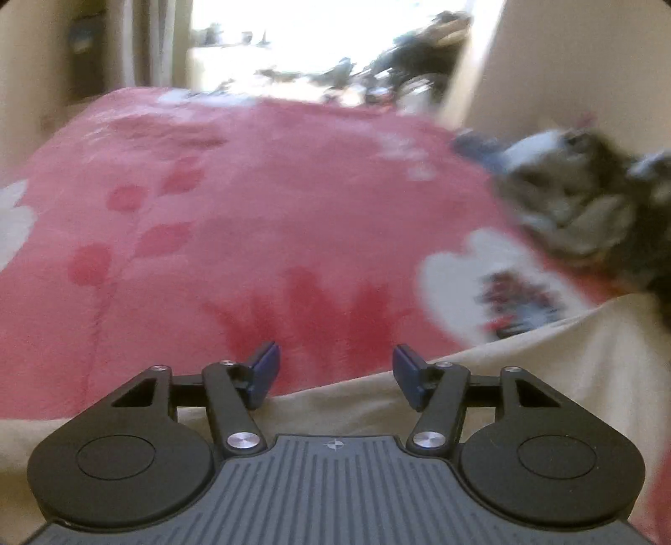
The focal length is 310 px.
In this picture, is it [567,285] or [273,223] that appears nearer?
[273,223]

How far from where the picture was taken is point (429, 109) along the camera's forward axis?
1572mm

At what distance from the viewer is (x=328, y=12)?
5.370ft

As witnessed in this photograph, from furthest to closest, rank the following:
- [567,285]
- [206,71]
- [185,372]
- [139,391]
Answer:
[206,71], [567,285], [185,372], [139,391]

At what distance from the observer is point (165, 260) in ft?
0.663

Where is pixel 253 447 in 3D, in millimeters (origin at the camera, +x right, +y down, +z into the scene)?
(-18, 37, 60)

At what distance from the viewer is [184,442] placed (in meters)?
0.057

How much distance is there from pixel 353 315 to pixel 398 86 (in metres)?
1.957

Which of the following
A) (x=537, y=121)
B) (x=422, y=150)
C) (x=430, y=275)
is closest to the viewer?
(x=430, y=275)

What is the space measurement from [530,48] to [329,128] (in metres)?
1.397

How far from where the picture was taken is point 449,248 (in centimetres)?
28.2

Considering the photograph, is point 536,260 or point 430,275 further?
point 536,260

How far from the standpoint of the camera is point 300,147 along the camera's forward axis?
368 millimetres

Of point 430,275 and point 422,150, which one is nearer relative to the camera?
point 430,275

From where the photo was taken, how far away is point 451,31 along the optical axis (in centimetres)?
129.3

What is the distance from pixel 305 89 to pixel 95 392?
2395mm

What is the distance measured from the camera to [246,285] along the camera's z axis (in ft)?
0.670

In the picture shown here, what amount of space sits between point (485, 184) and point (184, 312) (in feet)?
1.383

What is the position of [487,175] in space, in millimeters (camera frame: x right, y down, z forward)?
(235, -156, 440)

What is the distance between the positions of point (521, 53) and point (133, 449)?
174.9 centimetres

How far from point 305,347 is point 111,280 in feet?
0.471

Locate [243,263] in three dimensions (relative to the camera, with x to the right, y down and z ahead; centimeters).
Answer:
(-6.7, -0.8, 21.7)

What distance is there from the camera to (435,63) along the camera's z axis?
4.926 feet
